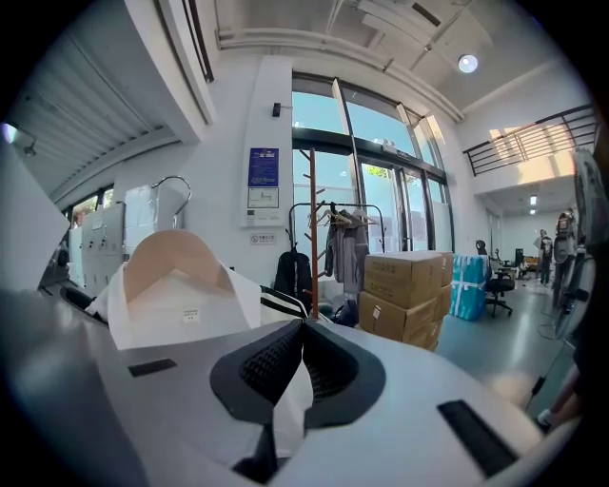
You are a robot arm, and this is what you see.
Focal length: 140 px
Q1. What's the camera depth reading for the spot at pixel [240, 280]?
A) 18 centimeters B) 10 centimeters
A1. A

Q2. The spot at pixel [208, 171] or the spot at pixel [415, 233], which one's closer?
A) the spot at pixel [208, 171] B) the spot at pixel [415, 233]
A2. A

Q3. Tell me the distance from the viewpoint to the spot at pixel [410, 140].
A) 220 centimeters B) 107 centimeters
A3. A

Q4. What's the camera's distance to the spot at pixel [404, 185]?
A) 98 centimeters B) 416 centimeters C) 202 centimeters D) 857 centimeters
A4. C

Q5. Compute the norm of the vector from the spot at pixel [176, 206] to the spot at pixel [240, 280].
A) 155 centimeters B) 324 centimeters
A5. A

